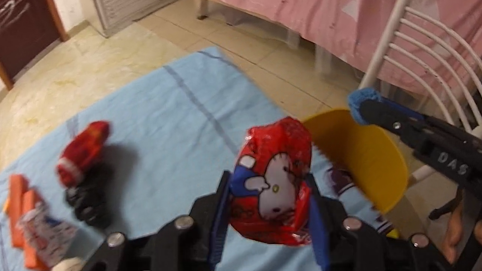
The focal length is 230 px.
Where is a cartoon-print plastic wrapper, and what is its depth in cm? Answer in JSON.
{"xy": [269, 189], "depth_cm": 10.5}
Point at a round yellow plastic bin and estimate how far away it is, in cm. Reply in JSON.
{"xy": [365, 150], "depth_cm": 47.1}
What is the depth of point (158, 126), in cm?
24.8
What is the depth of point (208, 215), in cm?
8.4
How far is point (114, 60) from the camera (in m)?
1.442
